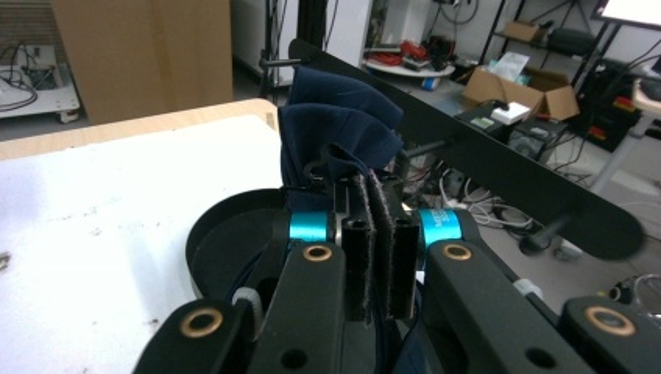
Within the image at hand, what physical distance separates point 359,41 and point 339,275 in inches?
102.95

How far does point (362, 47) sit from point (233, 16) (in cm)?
92.6

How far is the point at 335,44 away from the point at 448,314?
2501 millimetres

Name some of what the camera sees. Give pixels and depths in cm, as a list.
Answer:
- bar (498, 176): 16.6 cm
- tray (225, 234): 35.0 cm
- bunched cloth (335, 117): 10.3 cm

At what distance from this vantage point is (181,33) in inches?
65.97

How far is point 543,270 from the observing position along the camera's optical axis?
1.298 meters

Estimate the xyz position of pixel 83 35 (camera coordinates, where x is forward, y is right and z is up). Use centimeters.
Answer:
(147.0, -107.9, 66.3)

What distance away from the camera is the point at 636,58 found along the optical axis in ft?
7.309

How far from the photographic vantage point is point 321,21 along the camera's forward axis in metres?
1.256

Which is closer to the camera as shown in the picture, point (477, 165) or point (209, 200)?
point (477, 165)

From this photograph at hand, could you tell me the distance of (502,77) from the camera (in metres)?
2.272

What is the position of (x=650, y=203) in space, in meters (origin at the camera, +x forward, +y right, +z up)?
(1.768, 1.684, -0.089)

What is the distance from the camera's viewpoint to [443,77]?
3.100 meters

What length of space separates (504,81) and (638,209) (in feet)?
3.451

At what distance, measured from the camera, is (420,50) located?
283.0 centimetres

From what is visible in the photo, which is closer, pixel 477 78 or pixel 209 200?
pixel 209 200

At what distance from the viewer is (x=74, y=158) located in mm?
427

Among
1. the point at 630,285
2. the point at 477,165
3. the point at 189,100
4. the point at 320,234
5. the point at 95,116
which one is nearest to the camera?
the point at 320,234
